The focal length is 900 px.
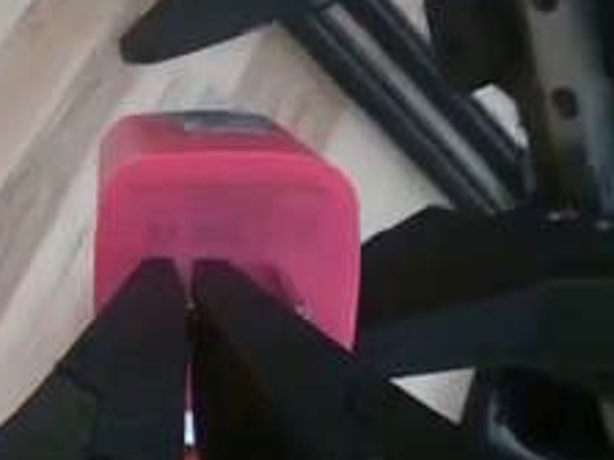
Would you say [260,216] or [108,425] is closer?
[108,425]

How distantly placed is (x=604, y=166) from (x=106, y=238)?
0.344 feet

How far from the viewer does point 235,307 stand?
91 mm

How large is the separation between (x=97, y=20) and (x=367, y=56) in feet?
0.68

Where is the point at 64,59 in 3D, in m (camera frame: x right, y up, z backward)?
(-0.129, 0.091, -0.462)

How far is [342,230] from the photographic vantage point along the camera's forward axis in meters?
0.12

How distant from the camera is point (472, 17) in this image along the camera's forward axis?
18.9 cm

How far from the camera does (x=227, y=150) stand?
11.8 cm

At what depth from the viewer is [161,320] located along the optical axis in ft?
0.28

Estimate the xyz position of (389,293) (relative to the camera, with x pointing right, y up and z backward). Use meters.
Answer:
(0.012, -0.010, -0.155)

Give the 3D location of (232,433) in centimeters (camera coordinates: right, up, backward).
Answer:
(-0.7, -1.8, -8.4)

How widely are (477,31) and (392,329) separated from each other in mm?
71

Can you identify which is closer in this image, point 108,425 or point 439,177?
point 108,425

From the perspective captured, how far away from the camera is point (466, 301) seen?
0.512 ft

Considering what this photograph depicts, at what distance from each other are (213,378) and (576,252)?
3.89 inches

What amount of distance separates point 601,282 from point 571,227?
20 mm

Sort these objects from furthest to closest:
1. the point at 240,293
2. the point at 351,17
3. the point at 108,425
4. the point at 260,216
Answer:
the point at 351,17
the point at 260,216
the point at 240,293
the point at 108,425

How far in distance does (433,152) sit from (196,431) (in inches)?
22.66

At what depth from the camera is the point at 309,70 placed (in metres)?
0.60

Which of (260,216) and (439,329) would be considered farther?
(439,329)

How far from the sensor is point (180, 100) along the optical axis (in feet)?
1.69

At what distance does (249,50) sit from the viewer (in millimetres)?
562

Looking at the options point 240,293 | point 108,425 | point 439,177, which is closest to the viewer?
point 108,425
